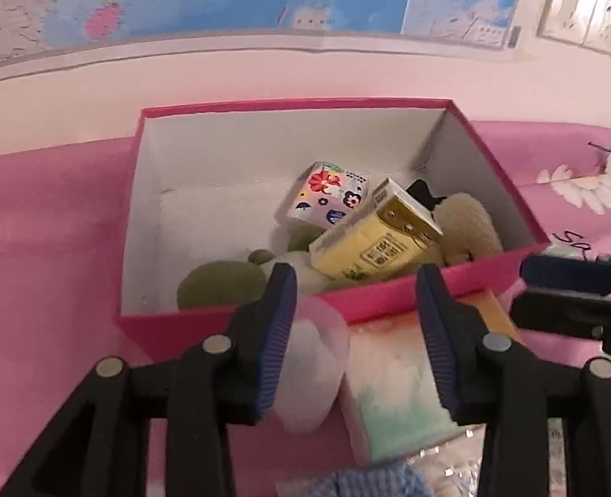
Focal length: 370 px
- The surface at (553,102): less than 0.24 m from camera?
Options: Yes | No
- No
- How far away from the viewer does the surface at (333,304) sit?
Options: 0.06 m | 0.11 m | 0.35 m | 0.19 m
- 0.19 m
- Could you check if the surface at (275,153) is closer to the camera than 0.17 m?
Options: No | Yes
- No
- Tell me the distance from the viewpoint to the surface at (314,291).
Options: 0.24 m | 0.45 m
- 0.24 m
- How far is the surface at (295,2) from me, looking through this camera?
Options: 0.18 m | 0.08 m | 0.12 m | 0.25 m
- 0.25 m
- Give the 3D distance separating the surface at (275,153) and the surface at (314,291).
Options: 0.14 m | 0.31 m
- 0.14 m
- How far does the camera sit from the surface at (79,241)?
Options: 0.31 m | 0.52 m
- 0.31 m
